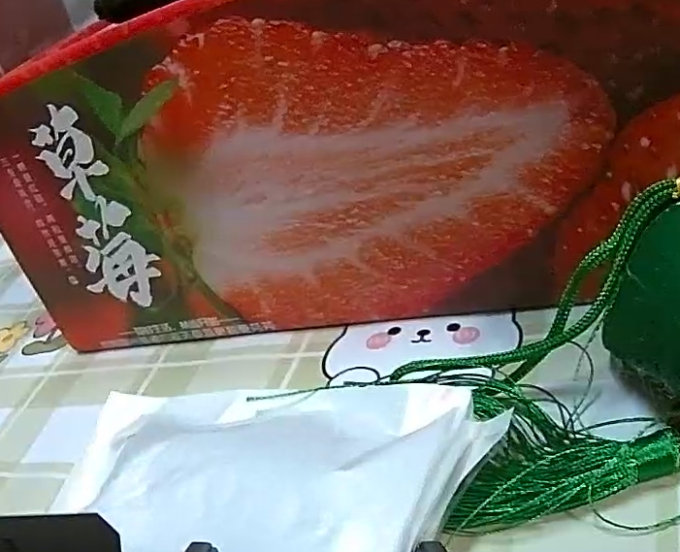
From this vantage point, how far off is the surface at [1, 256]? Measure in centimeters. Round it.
49 centimeters
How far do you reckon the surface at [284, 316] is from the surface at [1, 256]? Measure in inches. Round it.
12 inches
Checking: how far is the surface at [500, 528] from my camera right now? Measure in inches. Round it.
7 inches
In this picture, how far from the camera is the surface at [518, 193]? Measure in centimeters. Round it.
22 centimeters
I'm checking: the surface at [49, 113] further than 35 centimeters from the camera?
no
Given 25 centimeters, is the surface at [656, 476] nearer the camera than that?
yes
